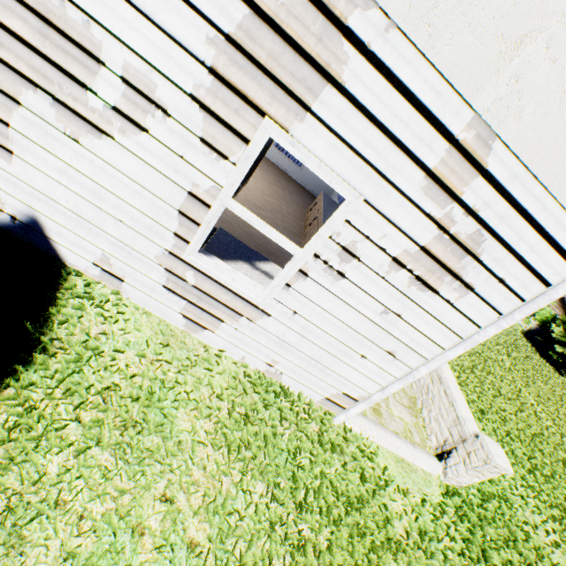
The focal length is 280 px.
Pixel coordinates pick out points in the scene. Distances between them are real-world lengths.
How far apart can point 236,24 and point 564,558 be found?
9.91m

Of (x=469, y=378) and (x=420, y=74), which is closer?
(x=420, y=74)

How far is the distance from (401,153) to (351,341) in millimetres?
2076

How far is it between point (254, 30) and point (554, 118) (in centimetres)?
220

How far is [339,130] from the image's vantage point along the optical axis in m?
2.20

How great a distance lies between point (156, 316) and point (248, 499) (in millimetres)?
2224

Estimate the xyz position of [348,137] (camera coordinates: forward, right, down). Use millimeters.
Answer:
(2217, 509, -1140)

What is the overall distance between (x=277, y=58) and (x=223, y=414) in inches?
130

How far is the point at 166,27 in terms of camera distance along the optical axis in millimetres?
1973

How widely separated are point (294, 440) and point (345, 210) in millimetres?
2811

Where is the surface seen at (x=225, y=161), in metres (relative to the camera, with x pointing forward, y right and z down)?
(2.42, -0.49, -1.04)

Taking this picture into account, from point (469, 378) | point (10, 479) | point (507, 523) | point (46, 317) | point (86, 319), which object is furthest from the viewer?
point (469, 378)

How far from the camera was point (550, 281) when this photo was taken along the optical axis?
2.69m

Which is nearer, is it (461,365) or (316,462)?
(316,462)

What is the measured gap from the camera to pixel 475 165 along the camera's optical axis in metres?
2.23

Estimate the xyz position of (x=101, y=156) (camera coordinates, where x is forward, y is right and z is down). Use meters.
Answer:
(2.51, -1.61, -1.12)

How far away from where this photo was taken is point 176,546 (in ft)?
7.36

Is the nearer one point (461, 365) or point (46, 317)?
point (46, 317)

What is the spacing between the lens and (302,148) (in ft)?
7.48

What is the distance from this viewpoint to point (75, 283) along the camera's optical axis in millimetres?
3150

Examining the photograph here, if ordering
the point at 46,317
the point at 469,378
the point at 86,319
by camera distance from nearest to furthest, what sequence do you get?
the point at 46,317 < the point at 86,319 < the point at 469,378

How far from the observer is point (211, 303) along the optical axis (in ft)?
10.8

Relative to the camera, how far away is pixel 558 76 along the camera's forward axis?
1887 millimetres
